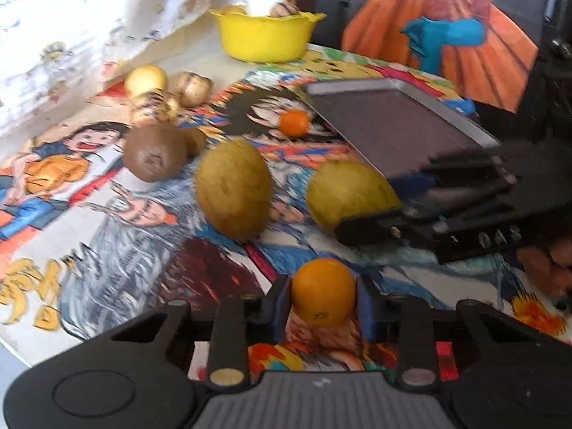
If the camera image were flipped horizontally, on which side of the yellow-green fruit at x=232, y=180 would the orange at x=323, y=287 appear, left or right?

Left.

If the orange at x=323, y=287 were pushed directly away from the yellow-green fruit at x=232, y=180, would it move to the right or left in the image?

Right.

